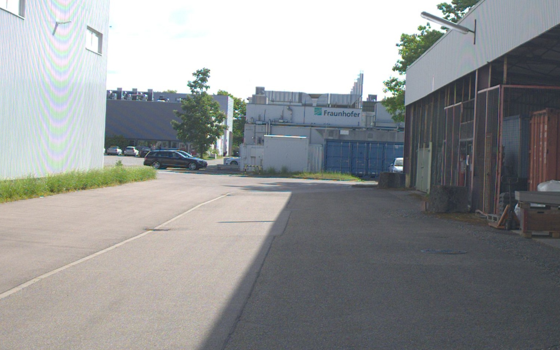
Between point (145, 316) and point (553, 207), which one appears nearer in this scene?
point (145, 316)

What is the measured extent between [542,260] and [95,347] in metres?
10.5

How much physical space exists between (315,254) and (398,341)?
865cm

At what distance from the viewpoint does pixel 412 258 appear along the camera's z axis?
62.1 ft

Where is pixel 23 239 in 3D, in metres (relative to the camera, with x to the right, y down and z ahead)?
(-4.17, 1.04, 20.87)

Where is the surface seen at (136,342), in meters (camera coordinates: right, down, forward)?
(-1.15, 1.33, 10.32)

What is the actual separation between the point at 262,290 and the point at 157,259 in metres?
4.29

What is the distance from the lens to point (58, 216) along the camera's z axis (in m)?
27.7

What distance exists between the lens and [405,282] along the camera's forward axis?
15.5 metres

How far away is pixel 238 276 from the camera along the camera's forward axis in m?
15.8

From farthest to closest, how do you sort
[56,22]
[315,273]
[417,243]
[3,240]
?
[56,22] > [417,243] > [3,240] > [315,273]

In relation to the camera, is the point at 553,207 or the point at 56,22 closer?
the point at 553,207

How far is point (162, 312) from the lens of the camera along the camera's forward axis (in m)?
12.3

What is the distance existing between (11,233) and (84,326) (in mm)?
10986

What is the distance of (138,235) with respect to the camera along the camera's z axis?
2364 centimetres

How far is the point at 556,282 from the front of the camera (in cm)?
1602

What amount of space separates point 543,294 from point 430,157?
40892 mm

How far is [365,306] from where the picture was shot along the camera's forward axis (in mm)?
12942

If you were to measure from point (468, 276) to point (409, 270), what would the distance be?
37.4 inches

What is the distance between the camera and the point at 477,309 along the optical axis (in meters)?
12.9

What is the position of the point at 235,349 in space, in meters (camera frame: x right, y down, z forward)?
(-0.34, 1.35, 10.01)

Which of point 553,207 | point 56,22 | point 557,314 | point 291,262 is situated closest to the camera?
point 557,314

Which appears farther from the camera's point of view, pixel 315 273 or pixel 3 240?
pixel 3 240
